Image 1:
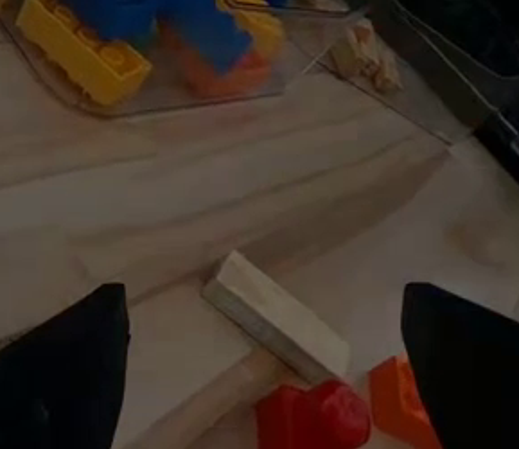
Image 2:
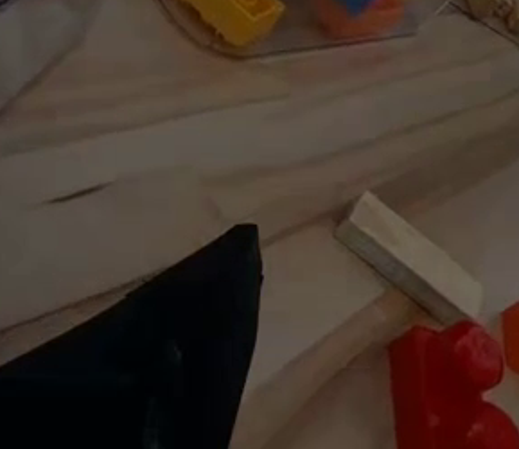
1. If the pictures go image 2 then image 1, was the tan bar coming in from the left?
no
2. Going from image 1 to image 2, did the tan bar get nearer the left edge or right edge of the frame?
right edge
